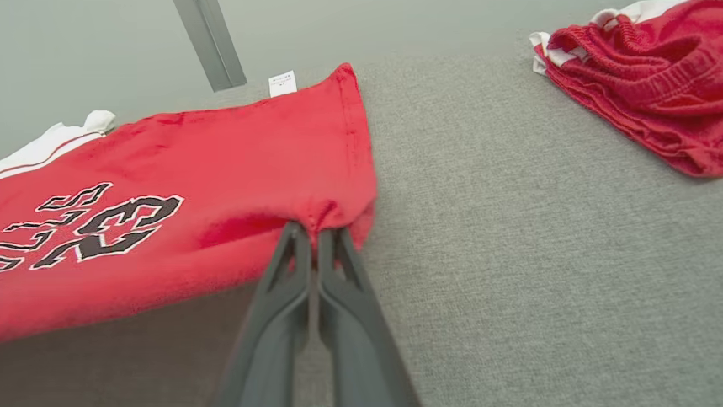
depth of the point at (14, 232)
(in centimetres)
~28.4 cm
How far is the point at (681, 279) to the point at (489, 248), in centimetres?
~8.3 cm
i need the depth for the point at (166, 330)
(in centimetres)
~22.7 cm
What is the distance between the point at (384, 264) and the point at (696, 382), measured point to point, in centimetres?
~13.8 cm
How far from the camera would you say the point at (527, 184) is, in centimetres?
~26.4 cm
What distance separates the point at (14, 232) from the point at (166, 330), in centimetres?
~17.3 cm
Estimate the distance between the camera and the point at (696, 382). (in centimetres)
~18.2 cm
